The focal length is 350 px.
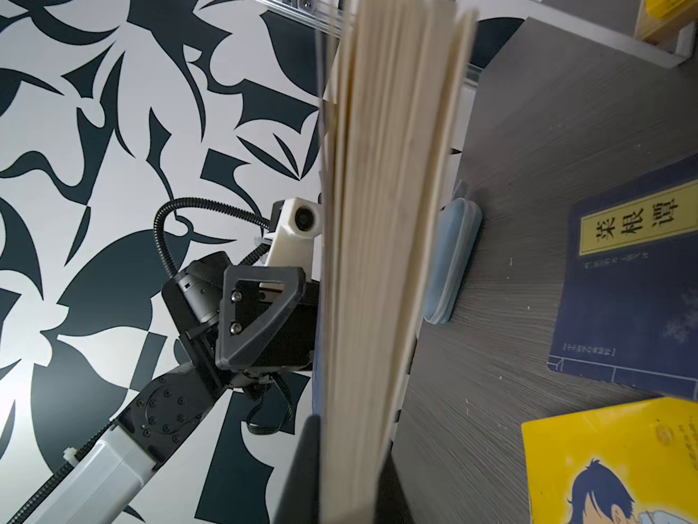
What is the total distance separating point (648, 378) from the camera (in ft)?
0.63

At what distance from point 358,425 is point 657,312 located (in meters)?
0.22

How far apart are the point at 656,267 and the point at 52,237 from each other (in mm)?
820

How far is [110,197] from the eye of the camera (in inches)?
25.36

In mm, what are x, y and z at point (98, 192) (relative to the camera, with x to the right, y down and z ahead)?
(-448, -118, 642)

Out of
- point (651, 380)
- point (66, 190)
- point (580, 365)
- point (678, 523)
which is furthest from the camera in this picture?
point (66, 190)

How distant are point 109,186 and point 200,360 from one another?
1.556 feet

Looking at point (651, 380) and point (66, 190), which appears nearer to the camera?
point (651, 380)

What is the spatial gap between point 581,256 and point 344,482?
28.2 cm

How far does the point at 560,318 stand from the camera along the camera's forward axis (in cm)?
27.8

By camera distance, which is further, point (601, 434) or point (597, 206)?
point (597, 206)

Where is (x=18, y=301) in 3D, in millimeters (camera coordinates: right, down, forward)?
(-563, 61, 620)

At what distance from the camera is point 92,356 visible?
631mm

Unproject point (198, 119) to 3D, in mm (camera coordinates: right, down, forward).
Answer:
(-286, -254, 669)

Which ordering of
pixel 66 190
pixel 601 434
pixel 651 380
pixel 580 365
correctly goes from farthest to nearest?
pixel 66 190
pixel 580 365
pixel 601 434
pixel 651 380

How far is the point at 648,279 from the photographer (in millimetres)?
211

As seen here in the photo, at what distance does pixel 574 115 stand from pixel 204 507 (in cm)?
79.0

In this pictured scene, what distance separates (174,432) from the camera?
0.33 meters

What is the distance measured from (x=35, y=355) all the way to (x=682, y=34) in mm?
906

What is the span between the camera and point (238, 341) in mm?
235

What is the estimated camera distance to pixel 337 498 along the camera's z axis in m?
0.07

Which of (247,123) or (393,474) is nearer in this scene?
(393,474)

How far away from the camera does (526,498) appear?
0.29m
